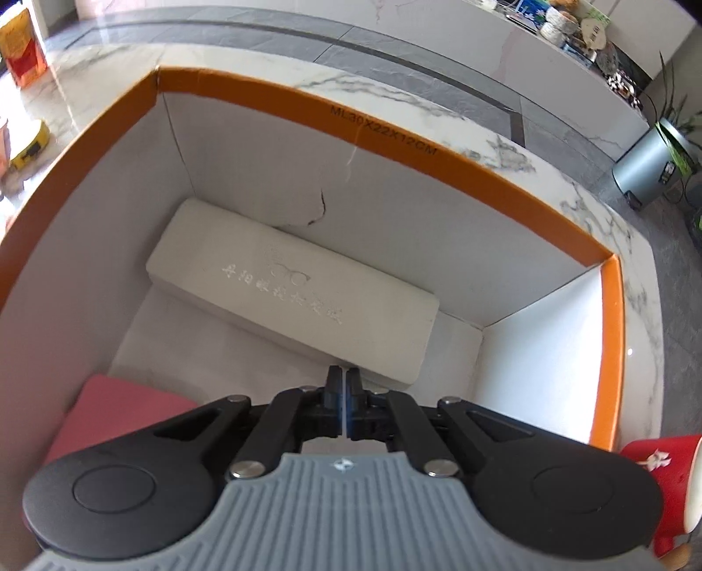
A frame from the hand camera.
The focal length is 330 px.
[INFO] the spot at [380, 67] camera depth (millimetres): 976
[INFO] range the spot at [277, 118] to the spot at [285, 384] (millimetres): 136
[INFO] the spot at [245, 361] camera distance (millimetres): 178
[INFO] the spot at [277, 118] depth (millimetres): 125
